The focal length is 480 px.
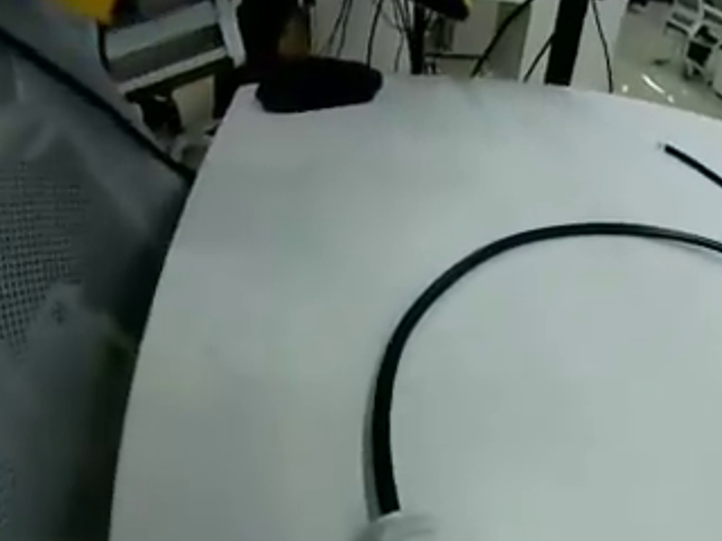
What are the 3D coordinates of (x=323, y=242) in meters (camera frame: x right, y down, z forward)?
(-0.019, -0.015, 0.244)

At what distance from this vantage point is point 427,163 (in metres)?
0.302

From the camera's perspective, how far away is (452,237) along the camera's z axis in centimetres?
24.4

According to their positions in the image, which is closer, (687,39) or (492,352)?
(492,352)

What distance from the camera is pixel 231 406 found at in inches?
6.88

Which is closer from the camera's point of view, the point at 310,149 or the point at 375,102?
the point at 310,149

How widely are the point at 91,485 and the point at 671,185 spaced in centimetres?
40.0

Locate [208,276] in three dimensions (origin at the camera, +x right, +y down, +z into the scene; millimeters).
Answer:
(-76, 0, 231)

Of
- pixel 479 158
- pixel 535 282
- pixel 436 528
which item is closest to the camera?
pixel 436 528

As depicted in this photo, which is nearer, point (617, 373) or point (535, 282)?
point (617, 373)

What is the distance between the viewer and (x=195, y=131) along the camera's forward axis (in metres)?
1.960

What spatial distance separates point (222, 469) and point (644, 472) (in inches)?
6.22

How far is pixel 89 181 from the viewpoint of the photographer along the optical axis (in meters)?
0.228

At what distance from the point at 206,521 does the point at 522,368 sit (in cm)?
13.5

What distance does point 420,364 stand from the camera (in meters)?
0.186

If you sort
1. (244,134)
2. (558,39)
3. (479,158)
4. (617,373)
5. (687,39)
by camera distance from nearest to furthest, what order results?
(617,373) → (479,158) → (244,134) → (558,39) → (687,39)

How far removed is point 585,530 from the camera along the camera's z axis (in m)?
0.129

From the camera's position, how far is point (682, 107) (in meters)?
2.513

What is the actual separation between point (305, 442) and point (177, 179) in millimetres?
212

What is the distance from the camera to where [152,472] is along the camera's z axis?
0.154 meters

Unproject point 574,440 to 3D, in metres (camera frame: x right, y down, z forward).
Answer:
(0.079, 0.062, 0.156)

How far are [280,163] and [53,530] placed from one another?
246 mm

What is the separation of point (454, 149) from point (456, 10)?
165 millimetres
